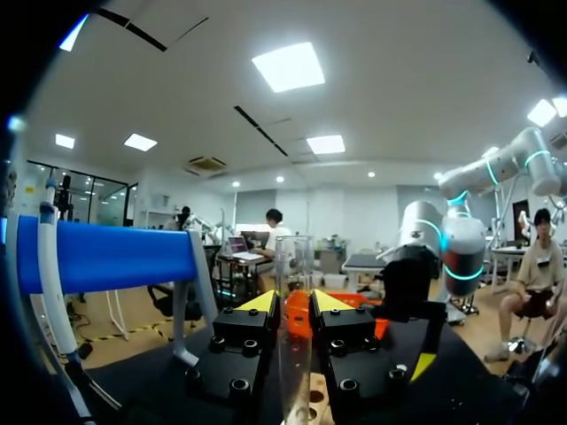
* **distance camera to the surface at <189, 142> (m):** 2.86
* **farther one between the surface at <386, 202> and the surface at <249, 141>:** surface at <386, 202>
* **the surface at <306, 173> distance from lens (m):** 4.45
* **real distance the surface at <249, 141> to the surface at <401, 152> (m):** 2.88
